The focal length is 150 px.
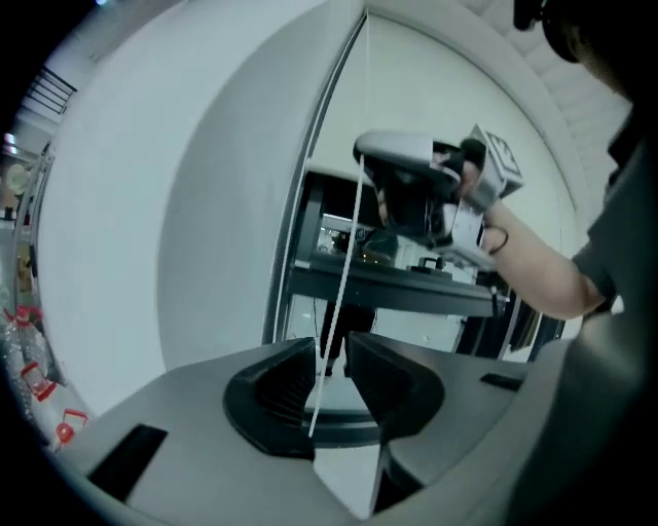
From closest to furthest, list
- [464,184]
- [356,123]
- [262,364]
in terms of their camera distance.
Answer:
[262,364] < [464,184] < [356,123]

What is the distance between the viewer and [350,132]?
26.1 cm

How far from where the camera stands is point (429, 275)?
416 mm

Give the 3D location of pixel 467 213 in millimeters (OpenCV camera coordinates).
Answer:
(136, -48, 118)

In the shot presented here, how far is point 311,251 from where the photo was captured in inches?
12.85

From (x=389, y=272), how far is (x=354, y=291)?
10.5 cm

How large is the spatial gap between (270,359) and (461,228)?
18.2cm

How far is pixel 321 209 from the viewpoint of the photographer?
1.088ft

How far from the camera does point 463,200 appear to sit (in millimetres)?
118

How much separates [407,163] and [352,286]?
0.29m

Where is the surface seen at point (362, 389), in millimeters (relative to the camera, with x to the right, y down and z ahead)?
(20, 77, 77)

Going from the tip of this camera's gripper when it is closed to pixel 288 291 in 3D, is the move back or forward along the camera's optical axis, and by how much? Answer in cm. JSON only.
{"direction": "forward", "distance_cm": 23.6}

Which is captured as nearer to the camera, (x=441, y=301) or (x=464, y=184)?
(x=464, y=184)

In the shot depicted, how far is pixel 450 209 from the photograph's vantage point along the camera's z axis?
0.409ft

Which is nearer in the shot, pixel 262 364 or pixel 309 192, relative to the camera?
pixel 262 364

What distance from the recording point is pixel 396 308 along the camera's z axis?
0.39 metres

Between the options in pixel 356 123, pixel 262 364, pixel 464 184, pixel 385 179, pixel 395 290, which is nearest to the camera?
pixel 262 364

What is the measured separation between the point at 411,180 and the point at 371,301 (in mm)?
302

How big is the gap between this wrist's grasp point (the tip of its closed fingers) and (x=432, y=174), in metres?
0.17

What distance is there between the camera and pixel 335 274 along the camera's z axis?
0.36 meters

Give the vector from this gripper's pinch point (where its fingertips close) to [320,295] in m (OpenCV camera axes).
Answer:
(-0.027, 0.024, 0.247)

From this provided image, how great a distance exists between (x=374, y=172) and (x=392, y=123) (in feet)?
0.81

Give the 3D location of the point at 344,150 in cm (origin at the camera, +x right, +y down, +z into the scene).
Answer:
(3.2, -22.0, 26.4)

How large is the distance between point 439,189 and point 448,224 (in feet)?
0.14

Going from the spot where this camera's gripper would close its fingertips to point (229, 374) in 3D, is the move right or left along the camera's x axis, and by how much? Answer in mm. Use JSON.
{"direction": "left", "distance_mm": 45}

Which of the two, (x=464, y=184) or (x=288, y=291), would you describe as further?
(x=288, y=291)

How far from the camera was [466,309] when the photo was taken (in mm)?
423
